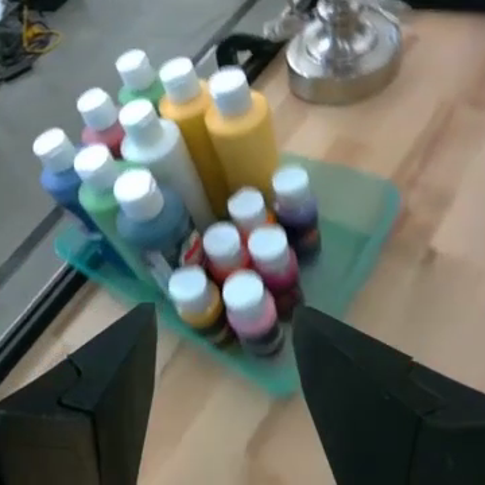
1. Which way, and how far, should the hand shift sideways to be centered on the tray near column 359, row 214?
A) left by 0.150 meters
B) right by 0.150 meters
B)
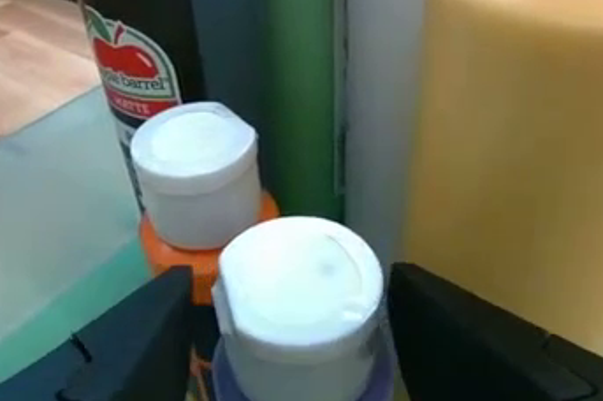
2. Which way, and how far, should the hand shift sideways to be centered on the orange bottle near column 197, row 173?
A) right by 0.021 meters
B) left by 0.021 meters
B)
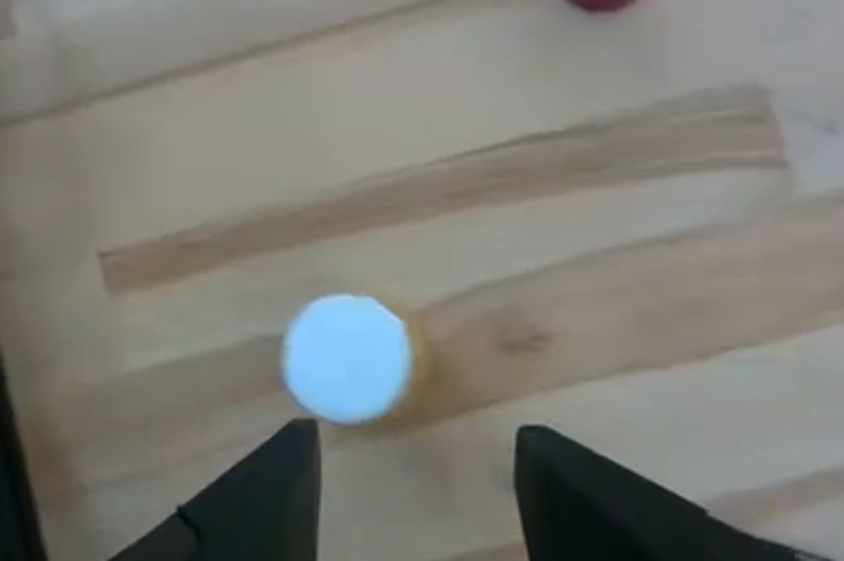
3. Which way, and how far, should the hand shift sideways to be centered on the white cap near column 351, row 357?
Left by 0.010 meters
